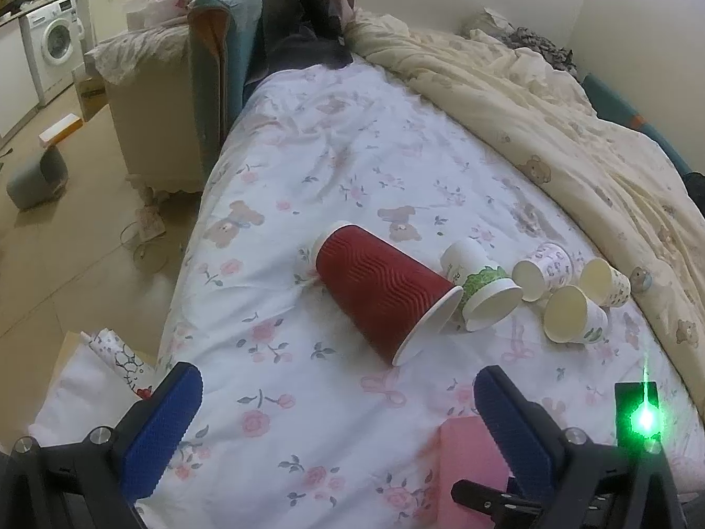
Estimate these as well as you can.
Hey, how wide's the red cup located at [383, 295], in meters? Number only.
0.07

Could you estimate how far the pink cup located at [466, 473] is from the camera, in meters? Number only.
0.20

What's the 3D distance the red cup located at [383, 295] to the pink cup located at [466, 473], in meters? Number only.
0.16

